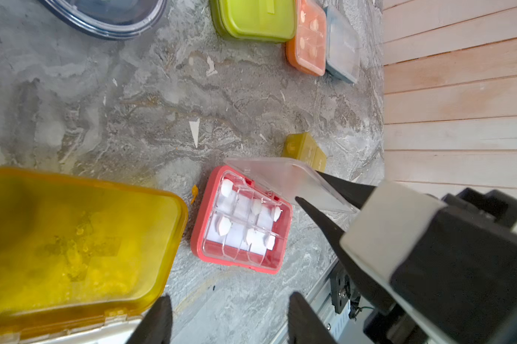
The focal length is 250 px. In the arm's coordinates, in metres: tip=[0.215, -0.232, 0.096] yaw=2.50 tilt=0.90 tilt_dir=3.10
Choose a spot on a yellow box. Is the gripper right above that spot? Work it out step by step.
Yellow box: at (53, 243)
Spot straight below the gripper: (136, 253)
Offset right in the picture ≈ -0.040 m
Offset up in the picture ≈ 0.014 m
Picture right, in the arm's axes = (cos(yaw), sin(yaw)) = (cos(2.50), sin(2.50)) = (-0.801, 0.598)
Picture up, in the arm's axes = (-sin(yaw), cos(yaw)) = (-0.598, -0.801)
Move = offset right × picture right + offset up × picture up = -0.040 × (-0.801, 0.598) + 0.014 × (-0.598, -0.801) = (0.024, -0.035) m
New position = tip + move = (0.215, -0.232) + (0.024, -0.035) = (0.239, -0.267) m
Distance to move = √(0.024² + (-0.035)²) = 0.042 m
Lined up (within 0.02 m)? 0.042 ≥ 0.02, so no
